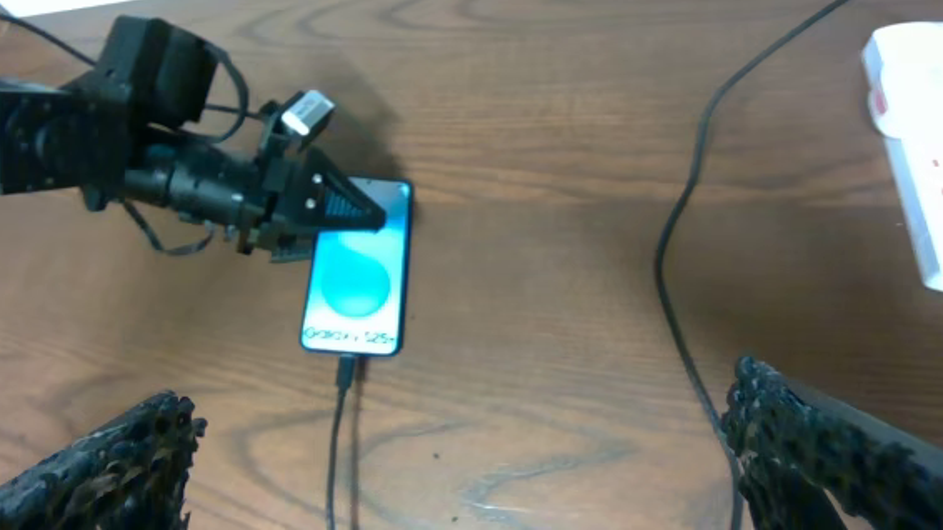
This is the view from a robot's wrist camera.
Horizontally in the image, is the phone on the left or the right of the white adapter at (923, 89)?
left
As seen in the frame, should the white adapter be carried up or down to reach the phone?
down
